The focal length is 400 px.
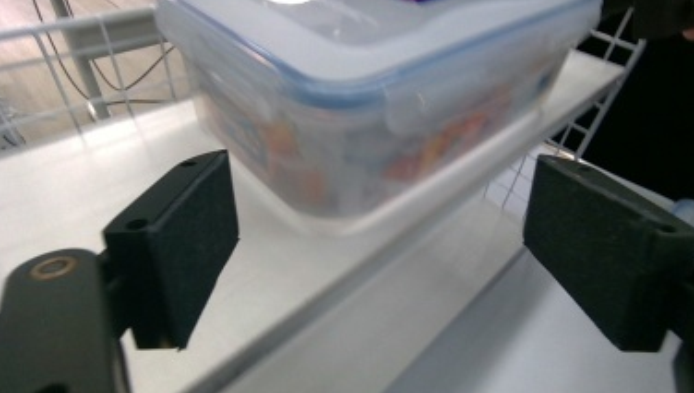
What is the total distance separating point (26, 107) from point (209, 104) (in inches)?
73.97

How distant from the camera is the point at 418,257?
0.391m

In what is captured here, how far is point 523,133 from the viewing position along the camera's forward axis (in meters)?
0.222

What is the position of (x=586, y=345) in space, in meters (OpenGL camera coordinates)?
(0.213, -0.133, -0.353)

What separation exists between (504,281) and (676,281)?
0.345m

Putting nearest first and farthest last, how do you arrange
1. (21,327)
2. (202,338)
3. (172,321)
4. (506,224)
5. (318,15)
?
(21,327)
(172,321)
(202,338)
(318,15)
(506,224)

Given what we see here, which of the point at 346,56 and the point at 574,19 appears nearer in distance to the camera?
the point at 346,56

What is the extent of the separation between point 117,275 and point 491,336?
0.345 m

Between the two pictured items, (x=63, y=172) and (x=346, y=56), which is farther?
(x=63, y=172)

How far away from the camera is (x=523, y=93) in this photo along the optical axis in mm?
199

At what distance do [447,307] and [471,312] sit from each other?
0.031 m

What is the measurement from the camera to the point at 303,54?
12.8 centimetres

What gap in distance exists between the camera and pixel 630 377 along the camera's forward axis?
1.101ft

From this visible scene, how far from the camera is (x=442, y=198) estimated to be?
0.597ft

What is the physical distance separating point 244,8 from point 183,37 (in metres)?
0.027

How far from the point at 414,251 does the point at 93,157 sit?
283 mm

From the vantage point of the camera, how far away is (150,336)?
0.255 ft

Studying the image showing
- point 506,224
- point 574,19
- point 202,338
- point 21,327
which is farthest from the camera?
point 506,224

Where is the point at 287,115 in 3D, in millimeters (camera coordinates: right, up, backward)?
(-19, 26, -127)

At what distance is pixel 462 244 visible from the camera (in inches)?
15.99

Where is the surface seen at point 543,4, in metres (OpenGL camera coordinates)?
(0.088, 0.086, -0.175)

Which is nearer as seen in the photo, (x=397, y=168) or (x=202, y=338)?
(x=202, y=338)

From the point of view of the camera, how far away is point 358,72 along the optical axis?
4.76 inches
